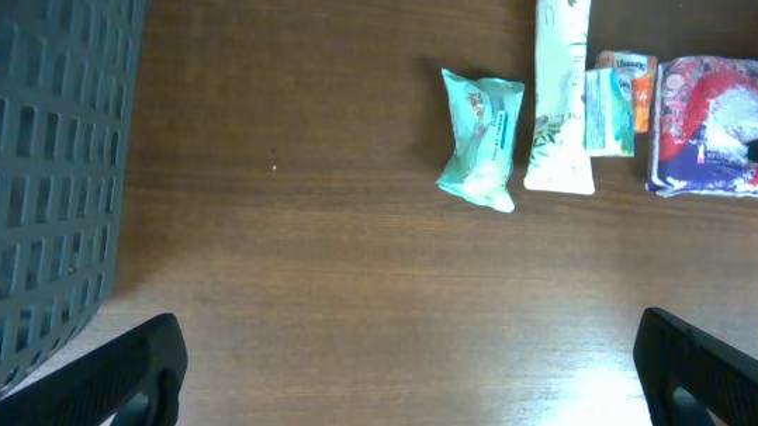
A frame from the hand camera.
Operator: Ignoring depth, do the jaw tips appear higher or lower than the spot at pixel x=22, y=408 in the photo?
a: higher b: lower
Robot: a: higher
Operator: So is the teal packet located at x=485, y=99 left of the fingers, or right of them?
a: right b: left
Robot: a: right
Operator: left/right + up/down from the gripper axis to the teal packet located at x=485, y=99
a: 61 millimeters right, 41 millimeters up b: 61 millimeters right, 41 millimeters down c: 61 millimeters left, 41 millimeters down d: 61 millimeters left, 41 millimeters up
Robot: b: 61 millimeters right, 41 millimeters down
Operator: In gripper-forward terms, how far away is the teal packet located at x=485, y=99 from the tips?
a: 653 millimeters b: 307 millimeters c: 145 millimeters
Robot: b: 307 millimeters
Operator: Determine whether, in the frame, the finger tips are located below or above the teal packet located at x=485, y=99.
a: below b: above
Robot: a: below
